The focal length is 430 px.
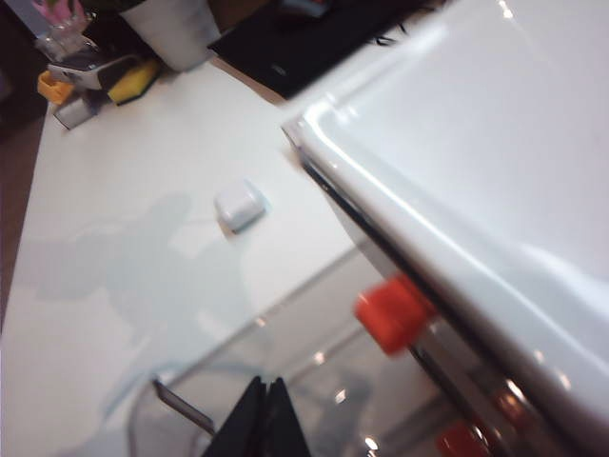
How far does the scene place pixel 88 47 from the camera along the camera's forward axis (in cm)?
101.1

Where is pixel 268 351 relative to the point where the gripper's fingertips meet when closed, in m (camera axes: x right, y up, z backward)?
(-0.019, -0.047, -0.198)

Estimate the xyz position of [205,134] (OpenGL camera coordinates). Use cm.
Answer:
(-14.4, 12.7, -59.4)

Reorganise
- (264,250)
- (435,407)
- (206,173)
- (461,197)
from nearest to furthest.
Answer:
(461,197), (435,407), (264,250), (206,173)

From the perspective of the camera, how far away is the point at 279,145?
1.581 ft

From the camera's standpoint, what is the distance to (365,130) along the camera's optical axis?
4.91 inches

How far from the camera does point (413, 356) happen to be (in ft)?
0.80

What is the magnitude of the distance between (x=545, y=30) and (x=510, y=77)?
2.0 cm

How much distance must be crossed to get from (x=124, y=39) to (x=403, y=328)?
102.8cm

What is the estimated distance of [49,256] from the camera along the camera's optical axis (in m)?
0.55

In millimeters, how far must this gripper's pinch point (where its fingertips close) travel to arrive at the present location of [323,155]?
67

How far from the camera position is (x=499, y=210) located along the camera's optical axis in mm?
86

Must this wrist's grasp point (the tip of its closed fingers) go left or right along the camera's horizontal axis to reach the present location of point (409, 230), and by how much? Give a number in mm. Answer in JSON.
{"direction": "right", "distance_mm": 30}

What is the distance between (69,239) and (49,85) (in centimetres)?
77.7

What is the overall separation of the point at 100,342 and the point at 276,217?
18.9 centimetres

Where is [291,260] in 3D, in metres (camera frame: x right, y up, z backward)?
(-0.015, -0.027, -0.345)

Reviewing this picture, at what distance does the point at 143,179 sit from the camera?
58.6 centimetres

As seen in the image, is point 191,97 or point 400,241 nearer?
point 400,241

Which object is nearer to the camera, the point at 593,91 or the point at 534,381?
the point at 534,381

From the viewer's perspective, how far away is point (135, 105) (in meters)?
0.85

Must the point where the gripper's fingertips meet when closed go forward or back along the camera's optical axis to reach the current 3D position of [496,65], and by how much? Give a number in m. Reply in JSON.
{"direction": "forward", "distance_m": 0.021}

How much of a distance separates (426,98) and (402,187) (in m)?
0.03

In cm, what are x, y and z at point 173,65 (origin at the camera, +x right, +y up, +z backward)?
(-26.9, 32.0, -86.0)

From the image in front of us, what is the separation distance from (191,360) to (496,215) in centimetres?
28.3

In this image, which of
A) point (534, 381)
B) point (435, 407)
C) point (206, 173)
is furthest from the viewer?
point (206, 173)

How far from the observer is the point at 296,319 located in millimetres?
302

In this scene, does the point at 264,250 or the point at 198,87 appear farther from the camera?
the point at 198,87
